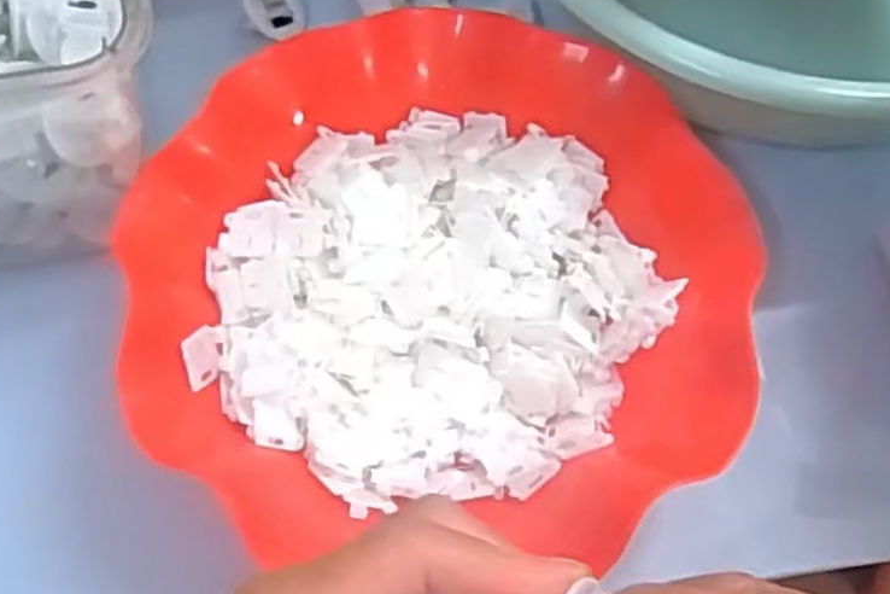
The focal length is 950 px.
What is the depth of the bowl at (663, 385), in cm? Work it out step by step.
Edges: (114, 262), (768, 262)
Real span ≈ 25.6 cm
Span in the image = 768 - 114 = 654 px
Depth = focal length * real span / span in the image = 950 * 25.6 / 654 = 37.2 cm
